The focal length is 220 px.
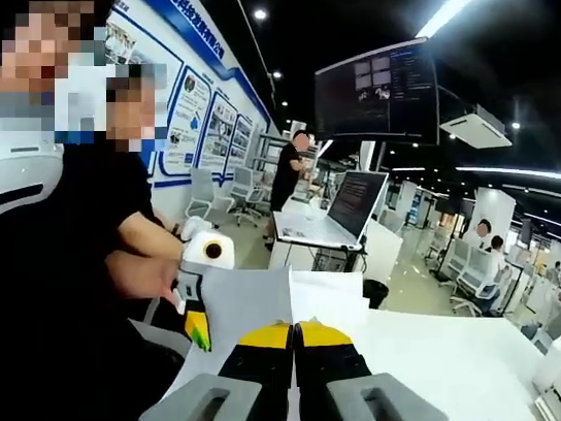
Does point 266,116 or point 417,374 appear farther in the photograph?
point 266,116

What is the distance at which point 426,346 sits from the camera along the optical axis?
380 mm

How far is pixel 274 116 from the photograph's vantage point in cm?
528.0

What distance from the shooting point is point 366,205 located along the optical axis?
64.7 cm

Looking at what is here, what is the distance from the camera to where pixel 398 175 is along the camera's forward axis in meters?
4.611

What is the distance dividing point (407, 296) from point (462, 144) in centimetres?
325.8

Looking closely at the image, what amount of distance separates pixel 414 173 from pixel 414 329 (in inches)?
196.78

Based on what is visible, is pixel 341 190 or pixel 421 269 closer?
pixel 341 190

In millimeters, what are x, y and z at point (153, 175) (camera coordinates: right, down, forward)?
(-1154, -327, 1709)

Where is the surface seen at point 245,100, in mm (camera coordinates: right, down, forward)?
(-621, -1921, 3419)

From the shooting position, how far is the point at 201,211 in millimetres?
2367

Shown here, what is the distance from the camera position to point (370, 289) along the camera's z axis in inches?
68.64

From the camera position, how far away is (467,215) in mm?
3248

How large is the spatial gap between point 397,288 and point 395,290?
88mm

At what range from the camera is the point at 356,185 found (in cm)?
76.4

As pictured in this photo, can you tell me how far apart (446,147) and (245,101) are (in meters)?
4.225

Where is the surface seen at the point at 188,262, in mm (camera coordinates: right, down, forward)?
(-127, 69, 272)

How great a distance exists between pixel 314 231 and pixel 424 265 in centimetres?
433.1

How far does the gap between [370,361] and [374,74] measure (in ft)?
2.748

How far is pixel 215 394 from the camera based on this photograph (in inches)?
1.78

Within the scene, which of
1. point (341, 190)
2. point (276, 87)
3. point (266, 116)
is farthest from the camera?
point (266, 116)

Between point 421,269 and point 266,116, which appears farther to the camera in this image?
point 266,116

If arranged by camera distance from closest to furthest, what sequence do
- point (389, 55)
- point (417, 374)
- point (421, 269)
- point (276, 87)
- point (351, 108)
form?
point (417, 374)
point (389, 55)
point (351, 108)
point (421, 269)
point (276, 87)
